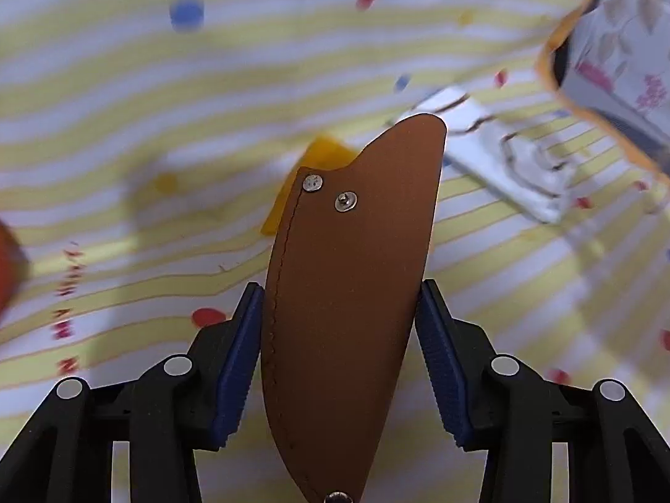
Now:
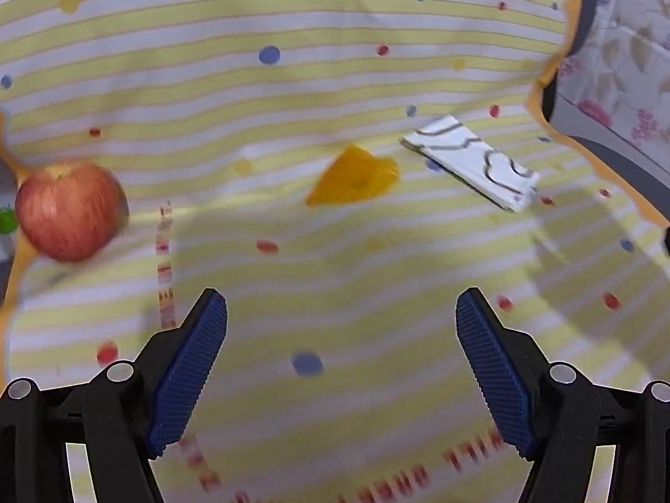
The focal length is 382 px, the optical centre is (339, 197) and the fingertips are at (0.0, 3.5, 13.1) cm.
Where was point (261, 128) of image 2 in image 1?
[186, 128]
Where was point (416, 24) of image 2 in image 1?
out of view
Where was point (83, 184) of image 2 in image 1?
out of view
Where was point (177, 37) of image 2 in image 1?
[35, 6]
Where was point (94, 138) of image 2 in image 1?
out of view
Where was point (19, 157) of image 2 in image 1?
out of view
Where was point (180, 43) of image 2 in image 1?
[41, 15]
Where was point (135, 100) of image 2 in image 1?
out of view
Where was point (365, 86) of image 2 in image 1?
[339, 51]
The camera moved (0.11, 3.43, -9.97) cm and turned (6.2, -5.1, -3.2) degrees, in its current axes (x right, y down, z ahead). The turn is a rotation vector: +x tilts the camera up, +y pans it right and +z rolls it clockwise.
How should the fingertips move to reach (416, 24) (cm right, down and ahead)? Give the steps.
In image 1: out of view, so can't triangulate
Depth ≈ 29.0 cm
Right of the camera ≈ 6.4 cm
Down from the camera ≈ -14.4 cm
Offset = (right, down, depth) - fingertips = (6.4, -14.4, 29.0) - (0.0, 3.5, 13.1) = (6.4, -17.9, 15.9) cm
Is that point where the fingertips would close? no
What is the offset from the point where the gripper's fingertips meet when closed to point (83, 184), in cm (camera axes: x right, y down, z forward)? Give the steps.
In image 1: out of view, so can't triangulate
Depth ≈ 21.5 cm
Right of the camera ≈ -17.2 cm
Down from the camera ≈ -0.9 cm
Offset = (right, down, depth) - fingertips = (-17.2, -0.9, 21.5) - (0.0, 3.5, 13.1) = (-17.2, -4.4, 8.4) cm
Is that point where the fingertips would close? no
